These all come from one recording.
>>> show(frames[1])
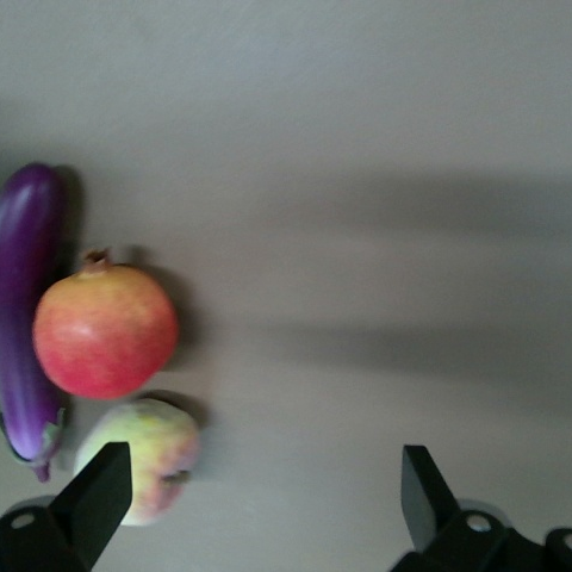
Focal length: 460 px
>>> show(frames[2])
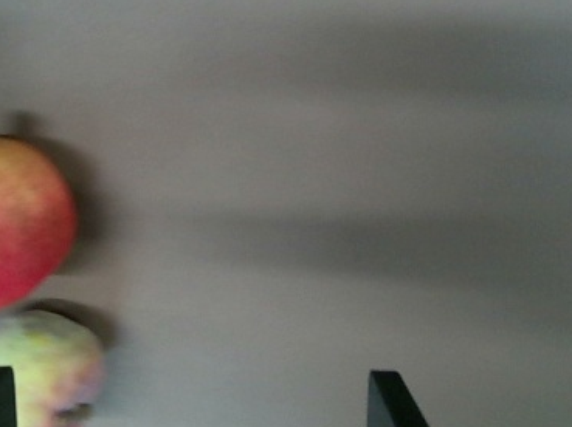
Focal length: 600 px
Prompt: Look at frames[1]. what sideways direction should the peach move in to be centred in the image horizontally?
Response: right

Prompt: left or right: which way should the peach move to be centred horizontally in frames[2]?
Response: right

